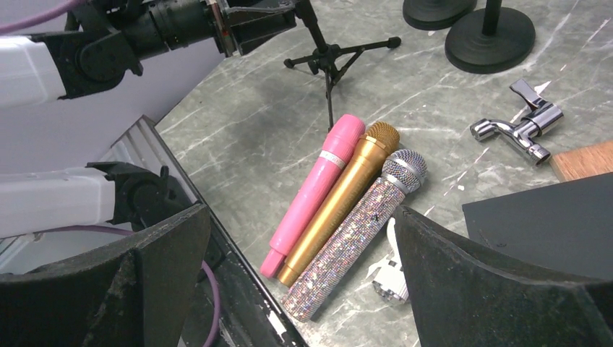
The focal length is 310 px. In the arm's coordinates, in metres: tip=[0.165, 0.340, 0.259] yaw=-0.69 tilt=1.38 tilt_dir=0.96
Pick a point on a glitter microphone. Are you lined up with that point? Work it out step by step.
Glitter microphone: pixel (399, 182)
Spot straight below the gripper: (383, 282)
Offset right in the picture: about 0.031 m
Offset up in the picture: about 0.106 m
Picture right, in the arm's axes = (cos(yaw), sin(yaw)) = (cos(-0.69), sin(-0.69)) = (0.771, -0.637)
Picture up, in the arm's axes = (-sin(yaw), cos(yaw)) = (0.637, 0.771)
Move = offset right * picture right + offset up * picture up = 0.031 * (0.771, -0.637) + 0.106 * (0.637, 0.771) = (0.091, 0.062) m
Target = tip + move = (0.165, 0.340) + (0.091, 0.062) = (0.256, 0.402) m
Length of the move = sqrt(0.091^2 + 0.062^2) = 0.110 m
Lined up (within 0.02 m)? 0.110 >= 0.02, so no
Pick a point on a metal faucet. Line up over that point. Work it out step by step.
Metal faucet: pixel (539, 121)
Spot straight below the gripper: (383, 282)
Offset right in the picture: about 0.189 m
Offset up in the picture: about 0.160 m
Picture right, in the arm's axes = (cos(yaw), sin(yaw)) = (cos(-0.69), sin(-0.69)) = (0.771, -0.637)
Picture up, in the arm's axes = (-sin(yaw), cos(yaw)) = (0.637, 0.771)
Move = offset right * picture right + offset up * picture up = 0.189 * (0.771, -0.637) + 0.160 * (0.637, 0.771) = (0.248, 0.003) m
Target = tip + move = (0.165, 0.340) + (0.248, 0.003) = (0.413, 0.343) m
Length of the move = sqrt(0.248^2 + 0.003^2) = 0.248 m
Lined up before moving (within 0.02 m)? 0.248 >= 0.02, so no
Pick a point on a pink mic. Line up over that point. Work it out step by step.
Pink mic: pixel (348, 129)
Spot straight below the gripper: (383, 282)
Offset right in the picture: about -0.024 m
Offset up in the picture: about 0.189 m
Picture right, in the arm's axes = (cos(yaw), sin(yaw)) = (cos(-0.69), sin(-0.69)) = (0.771, -0.637)
Picture up, in the arm's axes = (-sin(yaw), cos(yaw)) = (0.637, 0.771)
Move = offset right * picture right + offset up * picture up = -0.024 * (0.771, -0.637) + 0.189 * (0.637, 0.771) = (0.102, 0.161) m
Target = tip + move = (0.165, 0.340) + (0.102, 0.161) = (0.267, 0.501) m
Length of the move = sqrt(0.102^2 + 0.161^2) = 0.191 m
Lined up before moving (within 0.02 m)? 0.191 >= 0.02, so no
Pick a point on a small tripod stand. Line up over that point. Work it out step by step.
Small tripod stand: pixel (320, 61)
Spot straight below the gripper: (383, 282)
Offset right in the picture: about -0.051 m
Offset up in the picture: about 0.302 m
Picture right, in the arm's axes = (cos(yaw), sin(yaw)) = (cos(-0.69), sin(-0.69)) = (0.771, -0.637)
Picture up, in the arm's axes = (-sin(yaw), cos(yaw)) = (0.637, 0.771)
Move = offset right * picture right + offset up * picture up = -0.051 * (0.771, -0.637) + 0.302 * (0.637, 0.771) = (0.153, 0.265) m
Target = tip + move = (0.165, 0.340) + (0.153, 0.265) = (0.318, 0.605) m
Length of the move = sqrt(0.153^2 + 0.265^2) = 0.306 m
Lined up before moving (within 0.02 m)? 0.306 >= 0.02, so no
